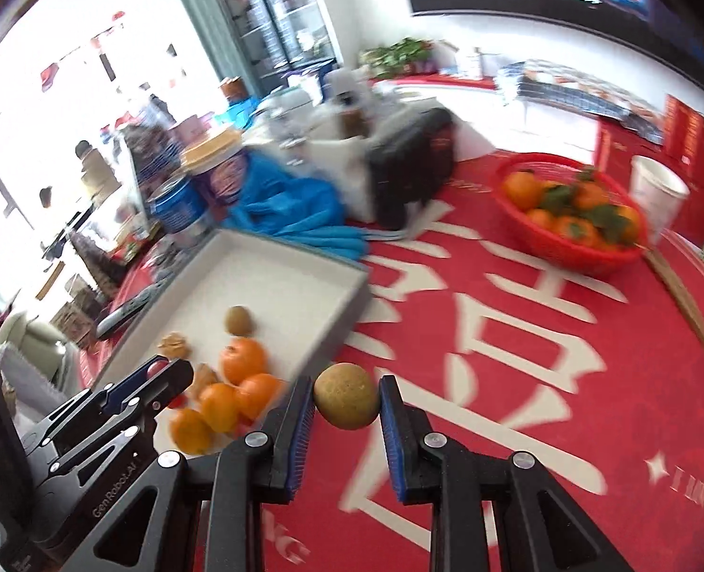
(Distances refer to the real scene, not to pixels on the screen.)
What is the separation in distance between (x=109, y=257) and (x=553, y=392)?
0.650 m

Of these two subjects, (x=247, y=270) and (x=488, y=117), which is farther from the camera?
(x=488, y=117)

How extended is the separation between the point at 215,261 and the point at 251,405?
8.33 inches

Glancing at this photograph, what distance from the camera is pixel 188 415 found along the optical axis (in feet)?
0.569

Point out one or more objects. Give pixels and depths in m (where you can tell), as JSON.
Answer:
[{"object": "leafy green plant", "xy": [401, 51]}, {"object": "brown fruit", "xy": [346, 395], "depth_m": 0.104}, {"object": "round table", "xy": [556, 364], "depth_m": 0.167}, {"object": "large window", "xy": [35, 80]}, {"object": "tall glass-fronted cabinet", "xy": [287, 28]}]

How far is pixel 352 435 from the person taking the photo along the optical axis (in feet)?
0.573

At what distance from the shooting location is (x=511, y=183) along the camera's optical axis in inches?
8.67

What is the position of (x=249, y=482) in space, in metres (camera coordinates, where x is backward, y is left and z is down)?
(-0.056, 0.025, 0.047)

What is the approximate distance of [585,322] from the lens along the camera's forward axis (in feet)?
0.589

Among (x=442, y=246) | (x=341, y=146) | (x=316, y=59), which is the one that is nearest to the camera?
(x=341, y=146)

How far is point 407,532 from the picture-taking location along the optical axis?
4.90 inches

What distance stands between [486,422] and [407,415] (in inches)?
4.21

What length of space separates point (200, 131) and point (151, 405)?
1.114ft

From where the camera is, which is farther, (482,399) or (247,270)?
(247,270)

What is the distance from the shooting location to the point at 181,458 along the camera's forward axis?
61mm

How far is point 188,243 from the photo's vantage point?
12.20 inches

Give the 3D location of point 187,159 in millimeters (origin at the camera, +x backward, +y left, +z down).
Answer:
(-276, 188, -149)

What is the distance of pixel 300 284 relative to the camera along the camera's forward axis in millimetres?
270
